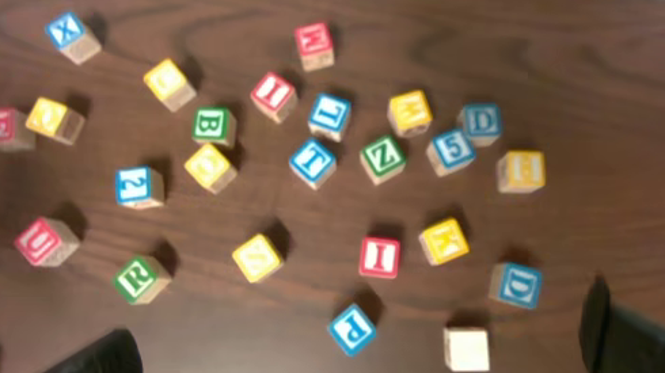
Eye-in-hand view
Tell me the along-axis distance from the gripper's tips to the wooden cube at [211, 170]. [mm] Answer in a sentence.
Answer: The forward distance from the fingertips along the gripper's pointing direction to the wooden cube at [211, 170] is 283 mm.
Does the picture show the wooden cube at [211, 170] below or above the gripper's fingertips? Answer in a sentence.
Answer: In the picture, the wooden cube at [211, 170] is above the gripper's fingertips.
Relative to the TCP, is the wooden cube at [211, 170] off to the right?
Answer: no
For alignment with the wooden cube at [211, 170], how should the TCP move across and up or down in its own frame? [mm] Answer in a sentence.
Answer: The alignment correction needed for the wooden cube at [211, 170] in the gripper's own frame is 123 mm to the left and 73 mm down.
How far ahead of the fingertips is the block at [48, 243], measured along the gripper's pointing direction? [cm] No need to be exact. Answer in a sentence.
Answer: The approach depth from the fingertips to the block at [48, 243] is about 25 cm.
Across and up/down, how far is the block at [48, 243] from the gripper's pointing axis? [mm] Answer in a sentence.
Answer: To center the block at [48, 243] on the tool axis, the gripper moves 259 mm to the left and 126 mm down.
